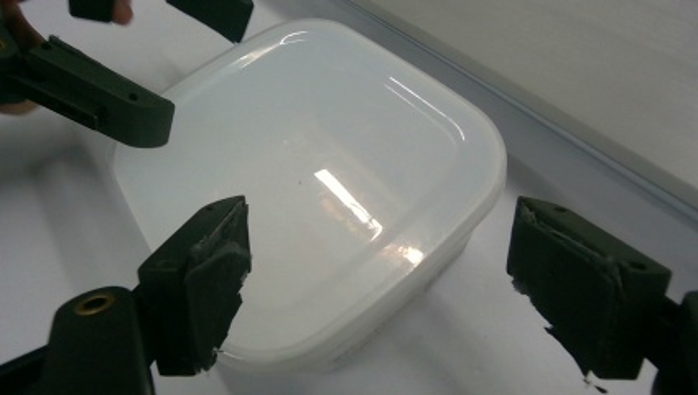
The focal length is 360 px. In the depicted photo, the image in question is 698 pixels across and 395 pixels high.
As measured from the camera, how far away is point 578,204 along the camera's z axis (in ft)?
0.548

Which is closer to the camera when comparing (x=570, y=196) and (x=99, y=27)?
(x=570, y=196)

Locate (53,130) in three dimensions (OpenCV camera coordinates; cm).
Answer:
(-20.2, -4.5, 24.3)

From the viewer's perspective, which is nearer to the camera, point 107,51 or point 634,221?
point 634,221

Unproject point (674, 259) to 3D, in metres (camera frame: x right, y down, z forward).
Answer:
(0.137, 0.026, 0.149)

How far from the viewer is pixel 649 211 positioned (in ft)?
0.527

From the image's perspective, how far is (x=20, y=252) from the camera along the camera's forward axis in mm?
196

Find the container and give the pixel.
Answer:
(321, 173)

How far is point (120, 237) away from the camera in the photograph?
7.60 inches

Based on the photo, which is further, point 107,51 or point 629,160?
point 107,51

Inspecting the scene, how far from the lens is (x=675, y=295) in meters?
0.142

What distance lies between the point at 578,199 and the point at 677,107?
0.063 metres

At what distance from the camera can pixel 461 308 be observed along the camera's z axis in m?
0.151

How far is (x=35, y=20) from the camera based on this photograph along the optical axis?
31.7cm

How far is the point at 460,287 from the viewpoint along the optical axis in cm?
15.6

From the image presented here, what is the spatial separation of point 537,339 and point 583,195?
0.242 ft

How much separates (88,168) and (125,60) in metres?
0.106

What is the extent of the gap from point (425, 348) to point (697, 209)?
5.14 inches
